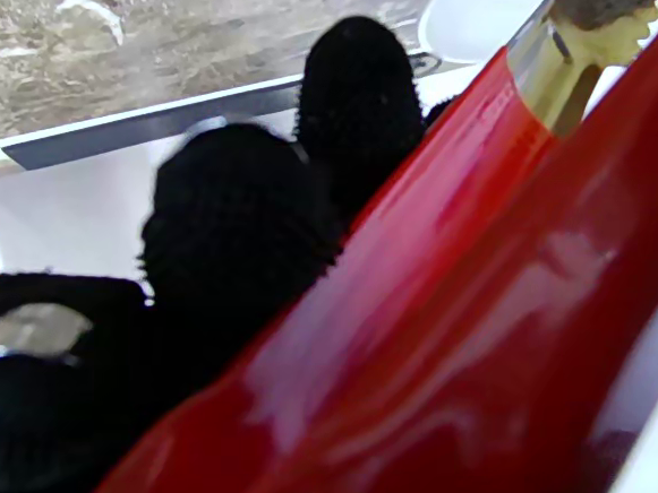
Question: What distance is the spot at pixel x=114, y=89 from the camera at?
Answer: 33 cm

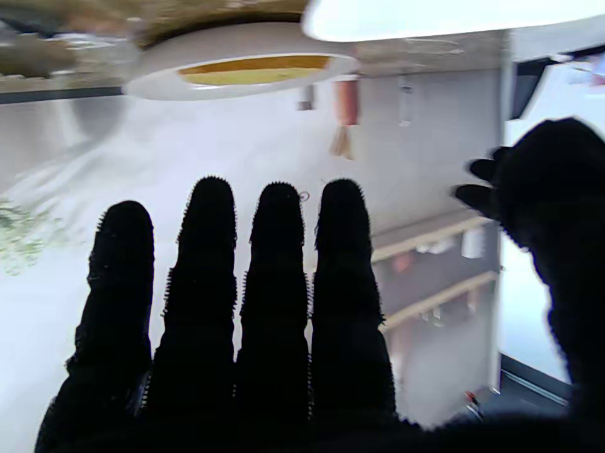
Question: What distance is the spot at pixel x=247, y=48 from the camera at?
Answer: 27 cm

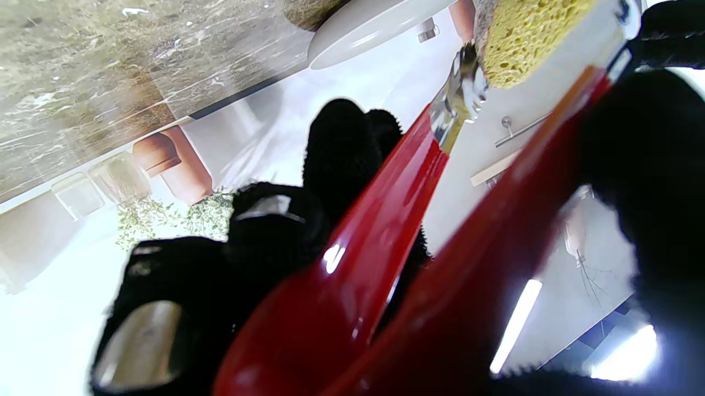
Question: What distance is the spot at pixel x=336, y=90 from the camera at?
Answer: 70 cm

